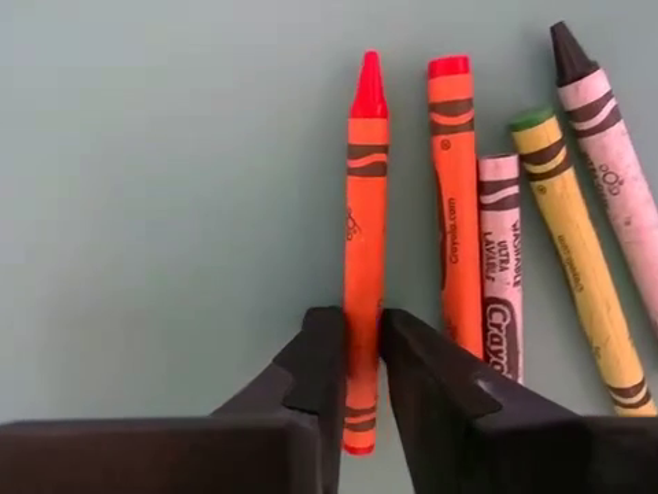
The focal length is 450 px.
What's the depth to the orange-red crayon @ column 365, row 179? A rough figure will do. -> 9 centimetres
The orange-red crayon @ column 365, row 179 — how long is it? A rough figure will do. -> 9 centimetres
